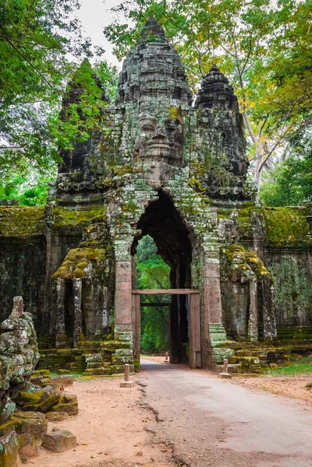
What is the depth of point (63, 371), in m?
12.344
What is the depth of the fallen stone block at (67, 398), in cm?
714.1
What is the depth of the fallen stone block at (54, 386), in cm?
846.9
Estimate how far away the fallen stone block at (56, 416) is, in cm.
658.6
